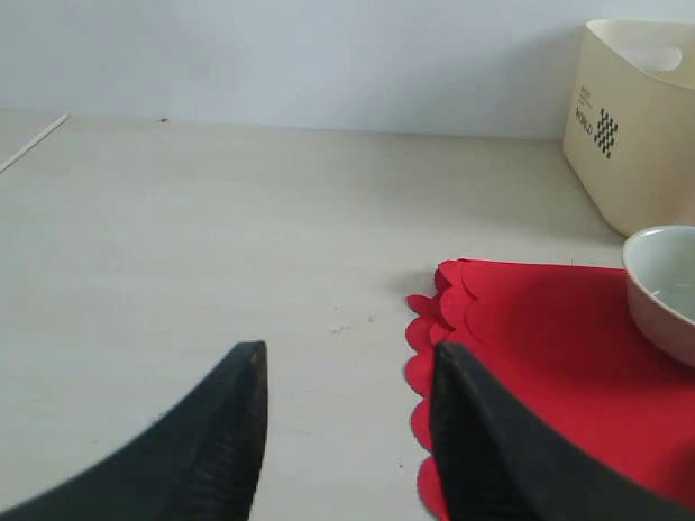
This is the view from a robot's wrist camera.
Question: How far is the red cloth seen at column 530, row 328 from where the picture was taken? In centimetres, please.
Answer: About 35.9 centimetres from the camera.

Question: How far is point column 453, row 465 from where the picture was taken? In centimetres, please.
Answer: About 10.2 centimetres from the camera.

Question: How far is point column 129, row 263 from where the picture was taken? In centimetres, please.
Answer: About 41.8 centimetres from the camera.

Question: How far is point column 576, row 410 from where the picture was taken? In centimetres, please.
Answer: About 30.9 centimetres from the camera.

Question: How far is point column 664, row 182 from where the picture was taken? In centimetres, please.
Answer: About 42.4 centimetres from the camera.

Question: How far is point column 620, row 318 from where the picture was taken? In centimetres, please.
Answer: About 36.8 centimetres from the camera.

